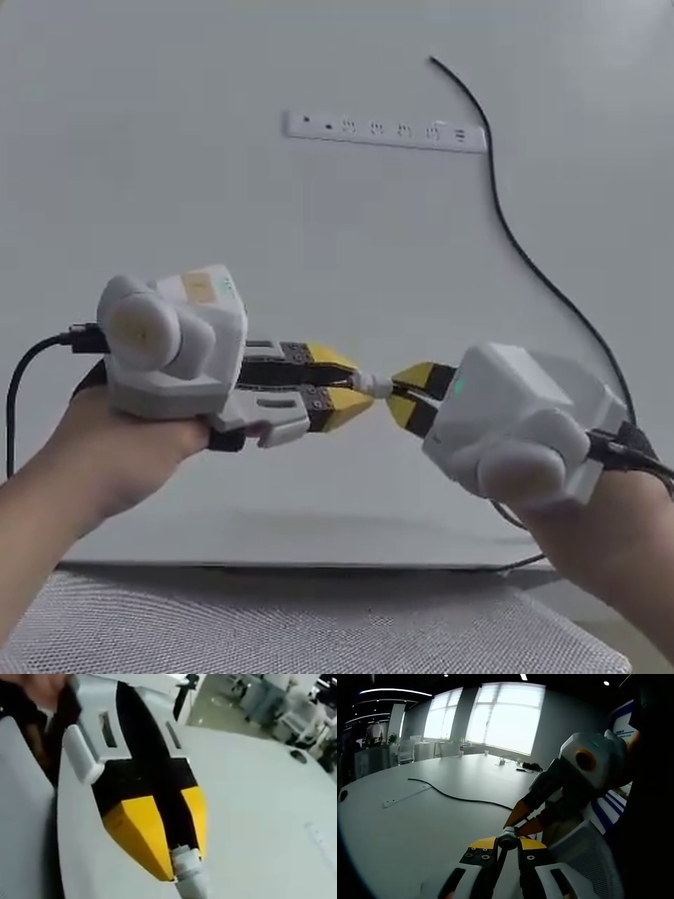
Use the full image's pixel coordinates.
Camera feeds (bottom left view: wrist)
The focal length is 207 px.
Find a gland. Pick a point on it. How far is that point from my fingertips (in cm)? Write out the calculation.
Where the fingertips would meet: pixel (200, 898), depth ≈ 12.5 cm
Gland: pixel (187, 868), depth ≈ 10.8 cm
Ahead = object depth − fingertip depth = 10.8 − 12.5 = -1.7 cm
Right of the fingertips ≈ -0.8 cm
Down from the fingertips ≈ -2.7 cm
Total distance = √(ahead² + right² + down²) = √((-1.7)² + (-0.8)² + (-2.7)²) = 3.3 cm
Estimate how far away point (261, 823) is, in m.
0.457
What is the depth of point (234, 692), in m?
3.979
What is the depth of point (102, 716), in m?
0.098
